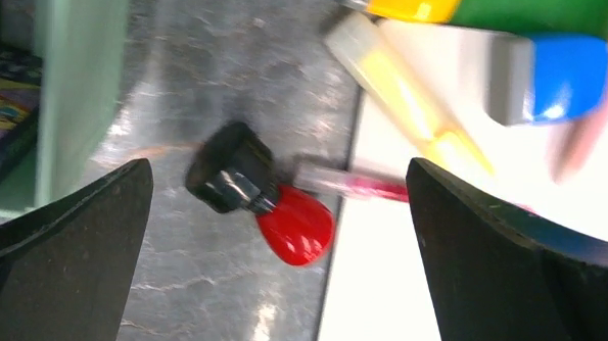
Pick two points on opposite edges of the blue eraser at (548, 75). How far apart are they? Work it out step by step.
Actual size: about 4.2 cm
Edges: (548, 34), (548, 122)
Apparent size = 122 - 34 = 88 px
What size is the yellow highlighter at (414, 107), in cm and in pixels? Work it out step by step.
Actual size: about 10.9 cm
Edges: (339, 22), (479, 181)
Apparent size = sqrt((479 - 339)^2 + (181 - 22)^2) = 212 px
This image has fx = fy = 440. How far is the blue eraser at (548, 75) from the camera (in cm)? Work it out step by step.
Distance from the camera = focal length * actual size / apparent size = 440 * 4.2 / 88 = 21.0 cm
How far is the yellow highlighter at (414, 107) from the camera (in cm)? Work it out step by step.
Distance from the camera = focal length * actual size / apparent size = 440 * 10.9 / 212 = 22.6 cm
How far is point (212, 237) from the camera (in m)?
0.25
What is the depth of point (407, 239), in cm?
25.6
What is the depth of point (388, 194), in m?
0.24
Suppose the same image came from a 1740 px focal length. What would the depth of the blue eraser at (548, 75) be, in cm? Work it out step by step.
Distance from the camera = focal length * actual size / apparent size = 1740 * 4.2 / 88 = 83.0 cm
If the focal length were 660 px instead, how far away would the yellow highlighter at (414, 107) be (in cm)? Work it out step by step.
Distance from the camera = focal length * actual size / apparent size = 660 * 10.9 / 212 = 33.9 cm
